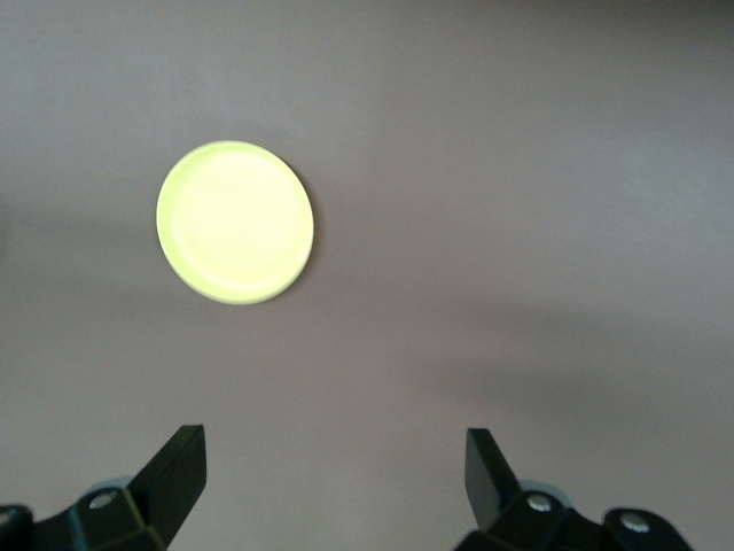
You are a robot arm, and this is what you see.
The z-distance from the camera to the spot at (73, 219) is 54 cm.
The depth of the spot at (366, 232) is 52 cm.
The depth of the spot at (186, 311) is 55 cm.
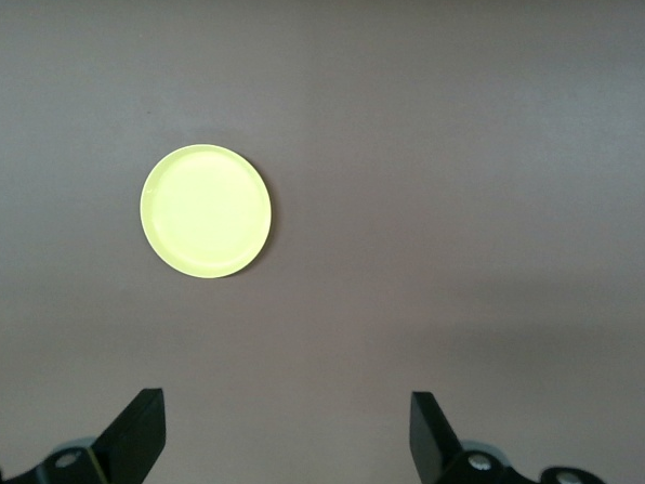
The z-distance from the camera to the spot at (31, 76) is 59 cm.
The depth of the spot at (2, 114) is 60 cm.
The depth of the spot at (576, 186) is 56 cm.
